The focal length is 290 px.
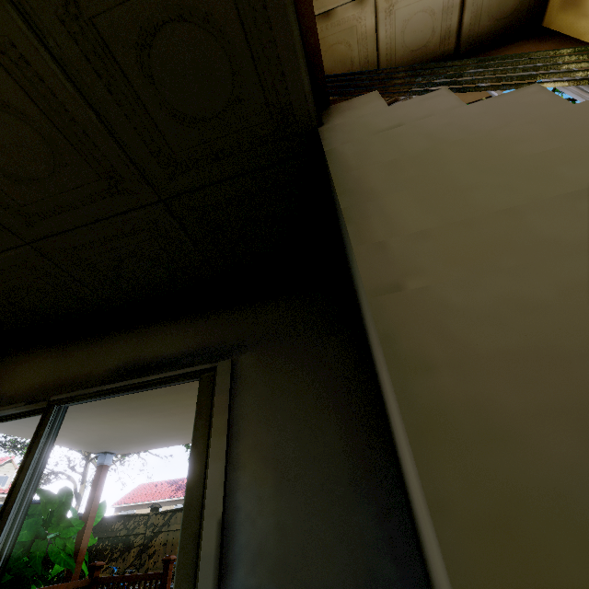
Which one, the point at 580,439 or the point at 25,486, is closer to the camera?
the point at 580,439

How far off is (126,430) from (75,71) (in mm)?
4405

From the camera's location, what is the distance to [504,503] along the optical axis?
1.66 ft

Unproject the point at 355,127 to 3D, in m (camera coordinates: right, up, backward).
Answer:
(0.29, 0.80, -1.41)

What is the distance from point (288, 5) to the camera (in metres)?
1.15

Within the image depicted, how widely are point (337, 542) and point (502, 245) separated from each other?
139 centimetres

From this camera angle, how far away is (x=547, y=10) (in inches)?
138

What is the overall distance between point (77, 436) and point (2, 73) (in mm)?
4686

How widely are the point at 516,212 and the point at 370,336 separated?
0.63 m

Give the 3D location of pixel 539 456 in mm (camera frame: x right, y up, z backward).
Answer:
(442, -291, -531)

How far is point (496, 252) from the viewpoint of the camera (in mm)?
799

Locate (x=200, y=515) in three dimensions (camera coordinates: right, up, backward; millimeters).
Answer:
(-486, -1141, -1518)

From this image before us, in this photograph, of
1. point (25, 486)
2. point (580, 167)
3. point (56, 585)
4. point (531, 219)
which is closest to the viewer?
point (531, 219)

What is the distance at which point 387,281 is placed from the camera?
2.76 feet

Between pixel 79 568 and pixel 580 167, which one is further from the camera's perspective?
pixel 79 568

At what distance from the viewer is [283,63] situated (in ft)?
4.25

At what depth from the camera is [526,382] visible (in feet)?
1.98

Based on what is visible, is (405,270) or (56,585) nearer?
(405,270)

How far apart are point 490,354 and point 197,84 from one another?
5.07 feet

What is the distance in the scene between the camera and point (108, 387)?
2.14 metres

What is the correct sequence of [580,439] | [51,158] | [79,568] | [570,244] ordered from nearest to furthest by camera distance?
[580,439], [570,244], [51,158], [79,568]

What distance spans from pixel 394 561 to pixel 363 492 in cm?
26

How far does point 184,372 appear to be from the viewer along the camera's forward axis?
2.04 meters
